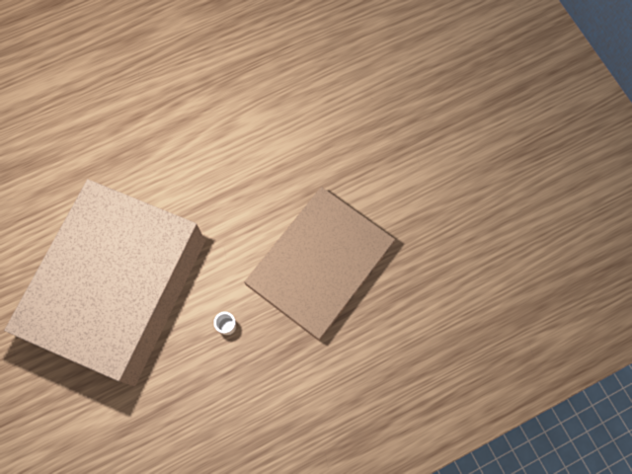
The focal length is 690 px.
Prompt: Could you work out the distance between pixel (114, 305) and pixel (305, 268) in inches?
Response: ~11.9 inches.

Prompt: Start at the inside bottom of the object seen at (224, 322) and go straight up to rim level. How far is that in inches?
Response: ~1.2 inches.

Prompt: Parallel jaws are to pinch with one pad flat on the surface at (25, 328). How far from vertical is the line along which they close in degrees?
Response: ~0°.

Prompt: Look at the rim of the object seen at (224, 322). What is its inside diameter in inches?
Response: ~1.1 inches.

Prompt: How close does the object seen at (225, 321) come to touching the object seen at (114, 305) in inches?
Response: ~3.0 inches.

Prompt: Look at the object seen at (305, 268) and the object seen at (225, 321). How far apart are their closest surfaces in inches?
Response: ~2.1 inches.

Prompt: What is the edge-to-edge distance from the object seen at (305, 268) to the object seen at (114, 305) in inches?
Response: ~3.7 inches.

